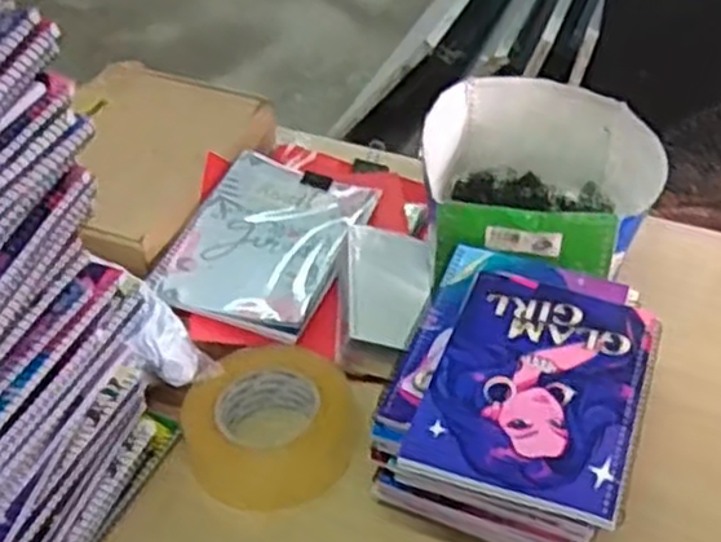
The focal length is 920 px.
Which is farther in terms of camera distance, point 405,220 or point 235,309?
point 405,220

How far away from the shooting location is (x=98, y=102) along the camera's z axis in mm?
1109

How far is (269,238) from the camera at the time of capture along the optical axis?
3.070ft

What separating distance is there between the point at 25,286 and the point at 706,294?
0.633m

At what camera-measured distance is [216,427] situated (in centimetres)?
75.5

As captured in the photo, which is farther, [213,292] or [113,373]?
[213,292]

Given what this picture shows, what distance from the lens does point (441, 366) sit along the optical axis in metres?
0.685

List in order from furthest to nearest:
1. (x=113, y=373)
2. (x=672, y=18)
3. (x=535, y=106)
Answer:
1. (x=672, y=18)
2. (x=535, y=106)
3. (x=113, y=373)

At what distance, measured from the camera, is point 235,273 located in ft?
2.958

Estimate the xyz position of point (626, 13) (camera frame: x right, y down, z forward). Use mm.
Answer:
(679, -657, 2341)

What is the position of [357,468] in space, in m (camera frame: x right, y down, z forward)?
(-0.003, 0.164, 0.762)

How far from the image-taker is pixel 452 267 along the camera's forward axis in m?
0.776

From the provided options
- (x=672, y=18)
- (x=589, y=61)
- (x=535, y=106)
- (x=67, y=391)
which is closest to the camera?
(x=67, y=391)

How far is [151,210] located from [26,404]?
0.404 meters

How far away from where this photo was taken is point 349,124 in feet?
9.184

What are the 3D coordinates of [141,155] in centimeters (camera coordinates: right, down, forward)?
(-24.9, -13.1, 105.6)

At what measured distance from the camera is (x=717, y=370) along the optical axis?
0.821 m

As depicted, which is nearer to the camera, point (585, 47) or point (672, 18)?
point (672, 18)

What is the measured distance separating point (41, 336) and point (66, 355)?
2.5cm

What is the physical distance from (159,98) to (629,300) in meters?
0.616

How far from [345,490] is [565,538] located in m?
0.184

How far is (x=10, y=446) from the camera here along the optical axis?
58.8 cm

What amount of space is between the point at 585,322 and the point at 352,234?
26.0 cm
